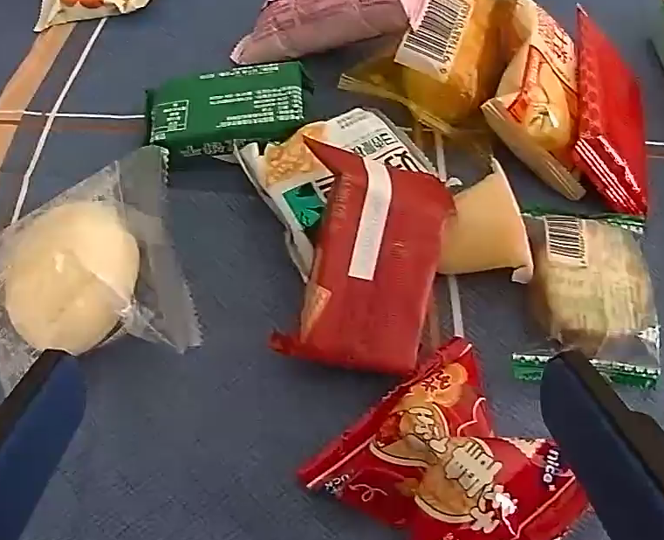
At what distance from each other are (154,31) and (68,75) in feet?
0.187

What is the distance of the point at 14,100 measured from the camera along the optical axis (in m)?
0.256

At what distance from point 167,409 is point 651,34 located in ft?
1.165

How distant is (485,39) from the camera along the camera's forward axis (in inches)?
8.92

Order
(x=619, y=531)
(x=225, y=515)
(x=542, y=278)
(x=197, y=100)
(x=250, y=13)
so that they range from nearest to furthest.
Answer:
(x=619, y=531) → (x=225, y=515) → (x=542, y=278) → (x=197, y=100) → (x=250, y=13)

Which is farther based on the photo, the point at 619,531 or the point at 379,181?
the point at 379,181

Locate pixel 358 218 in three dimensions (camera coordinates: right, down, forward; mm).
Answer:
(8, -17, 173)

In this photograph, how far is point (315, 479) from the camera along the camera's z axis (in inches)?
6.89

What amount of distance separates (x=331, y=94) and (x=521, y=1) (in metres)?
0.109

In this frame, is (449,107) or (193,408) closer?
(193,408)

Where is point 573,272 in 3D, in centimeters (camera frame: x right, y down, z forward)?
(9.3, 0.3, 19.3)

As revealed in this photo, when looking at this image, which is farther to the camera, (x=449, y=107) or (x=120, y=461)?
(x=449, y=107)

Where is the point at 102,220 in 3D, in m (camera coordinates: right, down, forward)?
(-0.080, -0.016, 0.176)

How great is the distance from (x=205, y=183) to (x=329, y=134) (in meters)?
0.061

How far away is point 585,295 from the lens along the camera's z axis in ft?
0.618

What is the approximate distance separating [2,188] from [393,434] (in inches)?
8.46

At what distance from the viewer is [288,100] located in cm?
22.1

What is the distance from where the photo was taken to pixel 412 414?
0.157 meters

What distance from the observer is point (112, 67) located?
26.7 cm

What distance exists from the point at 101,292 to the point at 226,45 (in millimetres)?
169

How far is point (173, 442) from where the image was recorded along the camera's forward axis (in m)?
0.183

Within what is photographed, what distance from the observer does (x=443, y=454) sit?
0.463 ft

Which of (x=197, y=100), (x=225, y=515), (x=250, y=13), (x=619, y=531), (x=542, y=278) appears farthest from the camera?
(x=250, y=13)
